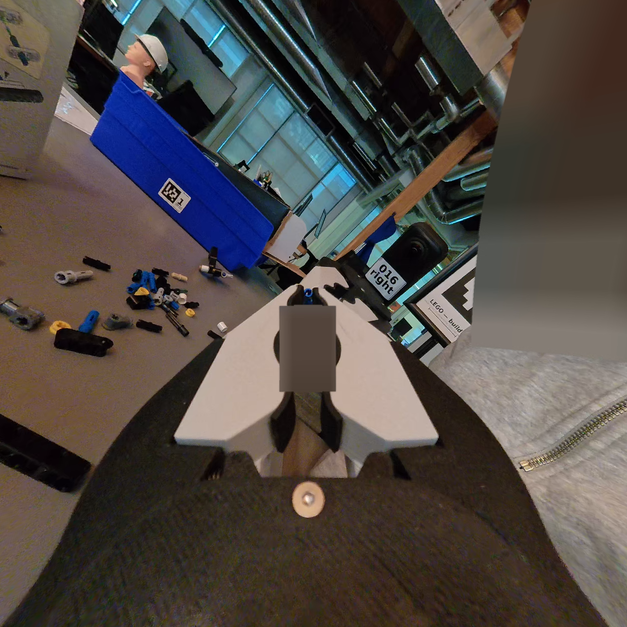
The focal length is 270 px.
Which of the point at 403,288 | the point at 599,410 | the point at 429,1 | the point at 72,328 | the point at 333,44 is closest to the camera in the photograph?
the point at 72,328

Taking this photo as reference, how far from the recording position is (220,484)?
5.2 cm

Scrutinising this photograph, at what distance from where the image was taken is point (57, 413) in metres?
0.11

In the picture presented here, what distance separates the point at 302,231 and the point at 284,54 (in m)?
5.80

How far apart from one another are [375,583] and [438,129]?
12.138 feet

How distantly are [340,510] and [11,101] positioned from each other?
11.41 inches

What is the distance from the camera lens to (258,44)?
483.7 cm

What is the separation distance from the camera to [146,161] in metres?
0.39

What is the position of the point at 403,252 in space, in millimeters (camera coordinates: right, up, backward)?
(89, 60, -270)

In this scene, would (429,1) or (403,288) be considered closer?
(403,288)

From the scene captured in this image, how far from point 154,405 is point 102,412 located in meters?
0.08

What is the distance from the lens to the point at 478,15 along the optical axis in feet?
6.46

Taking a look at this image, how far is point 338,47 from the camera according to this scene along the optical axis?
12.149 feet

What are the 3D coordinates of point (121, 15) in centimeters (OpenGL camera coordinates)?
(-329.2, 512.3, -467.3)

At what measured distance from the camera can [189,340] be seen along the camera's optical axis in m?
0.22

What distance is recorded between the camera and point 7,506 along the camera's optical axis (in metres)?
0.08

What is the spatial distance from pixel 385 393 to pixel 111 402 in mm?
133

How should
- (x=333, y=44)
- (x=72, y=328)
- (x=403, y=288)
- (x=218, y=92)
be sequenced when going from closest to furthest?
(x=72, y=328)
(x=403, y=288)
(x=333, y=44)
(x=218, y=92)

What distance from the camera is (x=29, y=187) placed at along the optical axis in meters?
0.21

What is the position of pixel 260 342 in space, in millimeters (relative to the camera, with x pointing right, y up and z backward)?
(-18, -10, -94)

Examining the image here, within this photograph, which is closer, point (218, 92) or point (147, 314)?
point (147, 314)

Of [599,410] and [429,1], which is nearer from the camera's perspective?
[599,410]

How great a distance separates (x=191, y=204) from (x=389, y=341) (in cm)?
41.0
